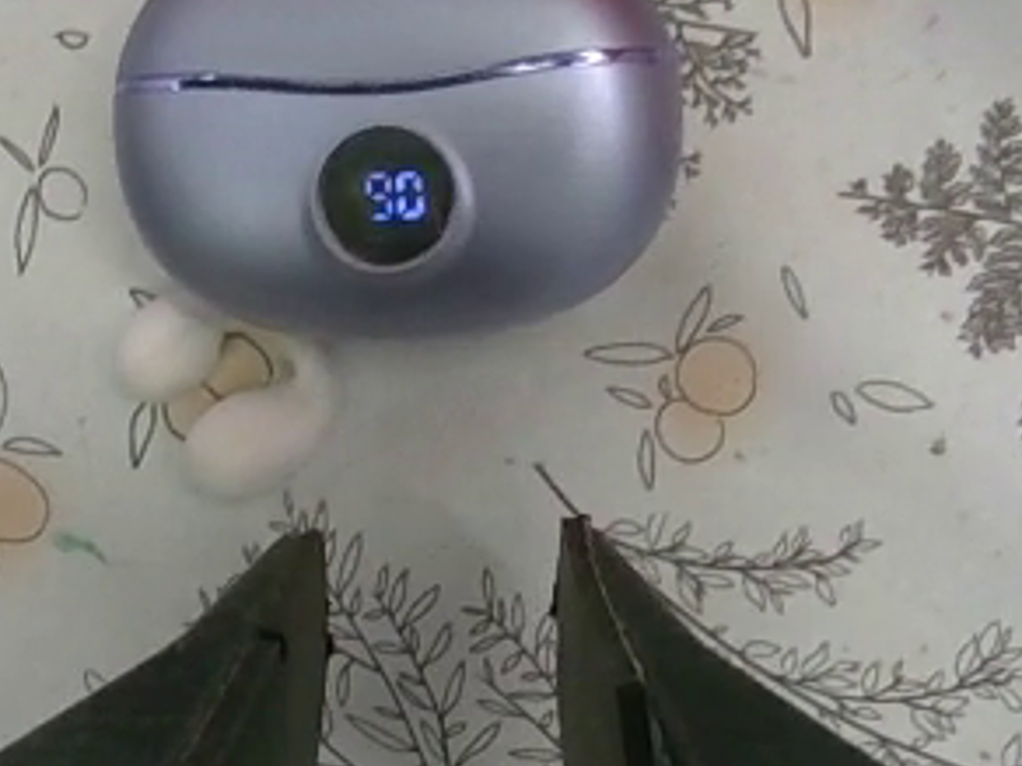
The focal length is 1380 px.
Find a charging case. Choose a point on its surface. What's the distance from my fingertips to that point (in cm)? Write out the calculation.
Where the fingertips would meet: at (439, 566), depth ≈ 14.9 cm
Charging case: at (400, 120), depth ≈ 14.3 cm
Ahead = object depth − fingertip depth = 14.3 − 14.9 = -0.6 cm
Right of the fingertips ≈ -0.4 cm
Down from the fingertips ≈ -4.7 cm
Total distance = √(ahead² + right² + down²) = √((-0.6)² + (-0.4)² + (-4.7)²) = 4.8 cm
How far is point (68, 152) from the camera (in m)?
0.175
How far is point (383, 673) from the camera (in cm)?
18.1
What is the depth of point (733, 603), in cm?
17.6
